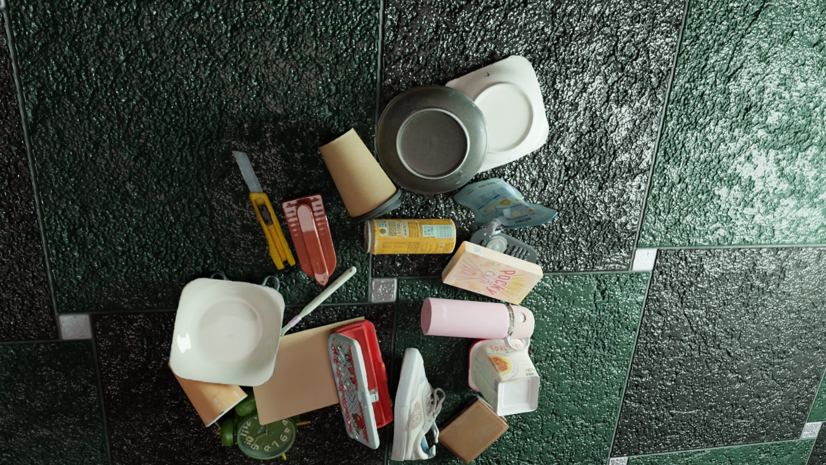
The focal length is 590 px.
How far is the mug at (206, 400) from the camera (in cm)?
97.1
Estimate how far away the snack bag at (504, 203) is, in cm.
91.5
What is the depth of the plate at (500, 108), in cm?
94.5
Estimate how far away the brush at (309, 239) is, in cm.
93.8
